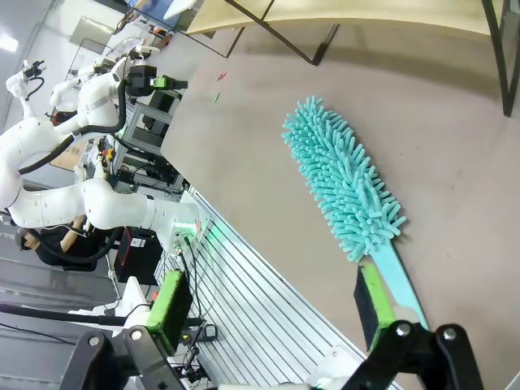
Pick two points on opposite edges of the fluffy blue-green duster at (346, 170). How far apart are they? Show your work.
Physical size ≈ 10.7 cm
Edge pixels: (311, 193), (368, 156)
Size in the image = √((368 - 311)² + (193 - 156)²) = 68 px
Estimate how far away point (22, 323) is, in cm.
243.2
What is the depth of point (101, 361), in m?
0.079
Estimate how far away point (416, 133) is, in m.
0.384
